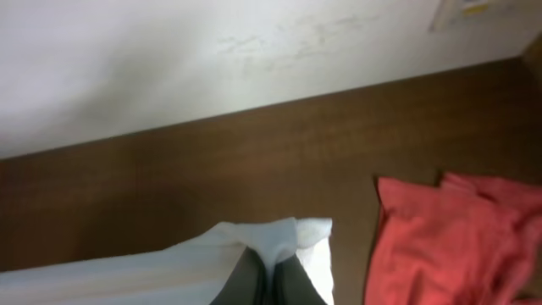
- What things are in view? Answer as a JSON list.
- ["white cloth", "red cloth", "dark gripper fingers", "brown surface", "white wall"]
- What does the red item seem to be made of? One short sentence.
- It seems to be made of fabric.
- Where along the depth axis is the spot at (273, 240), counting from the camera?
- 90 mm
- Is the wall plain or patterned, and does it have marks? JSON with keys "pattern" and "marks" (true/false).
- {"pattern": "plain", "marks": true}
